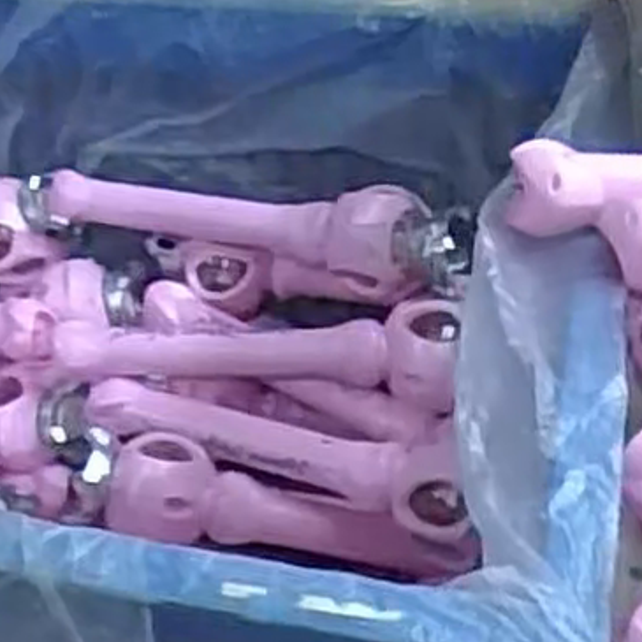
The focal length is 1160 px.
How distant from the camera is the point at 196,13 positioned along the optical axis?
910mm

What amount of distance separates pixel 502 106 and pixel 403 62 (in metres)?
0.085

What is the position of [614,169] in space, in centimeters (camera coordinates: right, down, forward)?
(14.8, -7.6, 58.6)

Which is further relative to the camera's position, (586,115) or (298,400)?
(298,400)

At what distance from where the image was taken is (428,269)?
2.953ft

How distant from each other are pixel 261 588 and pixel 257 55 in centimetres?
60.1

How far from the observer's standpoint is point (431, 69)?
86.6cm

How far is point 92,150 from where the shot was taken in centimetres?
100.1

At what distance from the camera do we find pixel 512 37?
83.9cm

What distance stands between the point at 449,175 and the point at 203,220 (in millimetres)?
207

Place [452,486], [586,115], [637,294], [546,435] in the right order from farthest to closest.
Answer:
[452,486] > [586,115] > [637,294] > [546,435]

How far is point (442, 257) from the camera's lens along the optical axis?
34.94 inches

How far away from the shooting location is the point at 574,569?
0.414 meters

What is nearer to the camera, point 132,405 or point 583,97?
point 583,97

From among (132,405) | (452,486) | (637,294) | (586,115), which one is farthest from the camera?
(132,405)

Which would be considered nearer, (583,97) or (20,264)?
(583,97)

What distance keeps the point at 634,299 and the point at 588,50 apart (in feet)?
0.807

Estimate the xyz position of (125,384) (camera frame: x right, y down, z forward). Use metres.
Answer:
(-0.155, 0.050, 0.922)

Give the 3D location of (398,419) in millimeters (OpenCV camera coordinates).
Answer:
(61, 77, 929)

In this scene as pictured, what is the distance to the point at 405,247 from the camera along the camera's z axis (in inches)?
35.39

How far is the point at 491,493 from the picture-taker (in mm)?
455

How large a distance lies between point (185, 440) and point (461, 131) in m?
0.316

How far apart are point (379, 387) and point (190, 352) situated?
0.149m
